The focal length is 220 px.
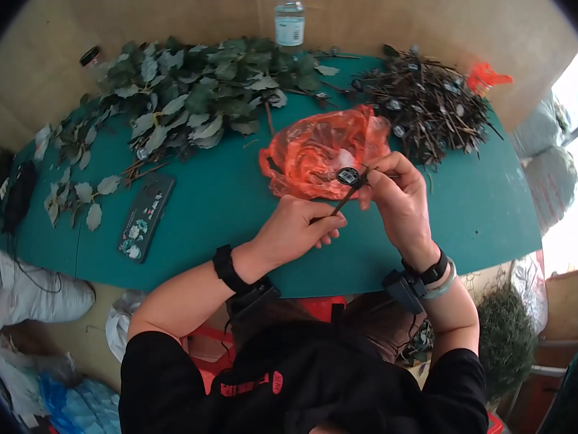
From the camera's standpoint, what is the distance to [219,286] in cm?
25.7

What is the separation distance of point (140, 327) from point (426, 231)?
0.388 metres

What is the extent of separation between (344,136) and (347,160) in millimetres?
48

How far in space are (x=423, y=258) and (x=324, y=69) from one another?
468mm

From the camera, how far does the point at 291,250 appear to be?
0.853ft

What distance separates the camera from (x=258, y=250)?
26.2 centimetres

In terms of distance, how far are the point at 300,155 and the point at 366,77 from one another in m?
0.275

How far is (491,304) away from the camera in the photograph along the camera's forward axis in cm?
84.4

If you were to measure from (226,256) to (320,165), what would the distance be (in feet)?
0.684

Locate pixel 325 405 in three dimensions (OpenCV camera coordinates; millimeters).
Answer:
(37, 190, 161)

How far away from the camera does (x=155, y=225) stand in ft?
1.079

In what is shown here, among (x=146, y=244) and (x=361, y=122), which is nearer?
(x=146, y=244)

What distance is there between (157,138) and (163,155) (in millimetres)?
55

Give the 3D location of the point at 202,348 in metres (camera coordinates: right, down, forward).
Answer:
(-0.434, 0.661, 0.914)

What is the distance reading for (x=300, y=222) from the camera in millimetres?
257

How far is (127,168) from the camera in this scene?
1.207 ft

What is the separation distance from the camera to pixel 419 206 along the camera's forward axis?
0.213m

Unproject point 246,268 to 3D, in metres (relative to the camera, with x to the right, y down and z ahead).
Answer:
(-0.051, 0.061, 0.258)

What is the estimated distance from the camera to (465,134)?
345 millimetres
